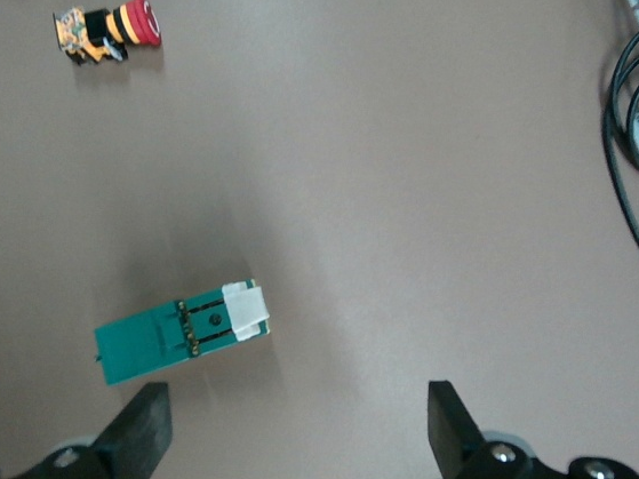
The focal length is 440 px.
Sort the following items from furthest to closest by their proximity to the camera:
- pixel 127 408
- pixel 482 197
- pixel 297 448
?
1. pixel 482 197
2. pixel 297 448
3. pixel 127 408

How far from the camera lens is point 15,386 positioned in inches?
13.58

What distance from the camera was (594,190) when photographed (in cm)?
38.2

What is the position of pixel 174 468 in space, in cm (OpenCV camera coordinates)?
(-11.1, 17.6, 34.1)

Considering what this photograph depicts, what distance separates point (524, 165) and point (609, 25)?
16.6 cm

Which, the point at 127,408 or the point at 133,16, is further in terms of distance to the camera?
the point at 133,16

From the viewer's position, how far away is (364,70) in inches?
15.32

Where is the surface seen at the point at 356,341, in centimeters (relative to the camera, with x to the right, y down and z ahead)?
(3.0, 8.2, 35.8)

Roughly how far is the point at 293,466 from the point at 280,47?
1.149ft

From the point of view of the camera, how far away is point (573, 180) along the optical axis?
38.3cm

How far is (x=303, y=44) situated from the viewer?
1.282 ft

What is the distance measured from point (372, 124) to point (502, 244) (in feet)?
0.498

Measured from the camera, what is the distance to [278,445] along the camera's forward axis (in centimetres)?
34.6

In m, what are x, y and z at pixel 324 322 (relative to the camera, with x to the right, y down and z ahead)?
(0.004, 0.067, 0.359)

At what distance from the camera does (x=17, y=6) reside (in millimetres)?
387

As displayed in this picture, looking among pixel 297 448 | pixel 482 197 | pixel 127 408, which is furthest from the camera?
pixel 482 197

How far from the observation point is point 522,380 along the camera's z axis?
14.12 inches

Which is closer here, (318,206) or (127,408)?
(127,408)

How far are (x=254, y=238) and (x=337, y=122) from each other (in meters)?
0.123

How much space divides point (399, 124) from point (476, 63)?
93 mm

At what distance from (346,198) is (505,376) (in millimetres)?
196

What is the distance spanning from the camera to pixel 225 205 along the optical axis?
369 mm

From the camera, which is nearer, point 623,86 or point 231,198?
point 231,198
